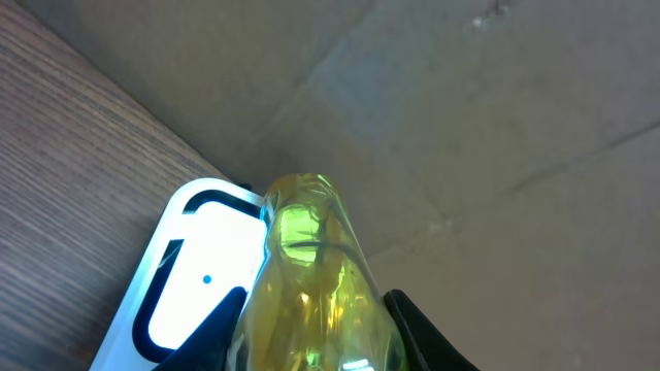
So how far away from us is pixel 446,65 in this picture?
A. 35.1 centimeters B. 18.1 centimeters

B

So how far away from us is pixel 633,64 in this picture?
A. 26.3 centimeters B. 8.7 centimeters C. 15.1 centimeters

C

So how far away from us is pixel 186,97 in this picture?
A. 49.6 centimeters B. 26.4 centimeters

B

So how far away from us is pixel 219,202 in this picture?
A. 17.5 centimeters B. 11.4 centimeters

A

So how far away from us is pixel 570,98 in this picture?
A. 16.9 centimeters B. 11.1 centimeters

A

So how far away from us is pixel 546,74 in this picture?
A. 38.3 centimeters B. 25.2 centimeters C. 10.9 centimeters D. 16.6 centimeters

D

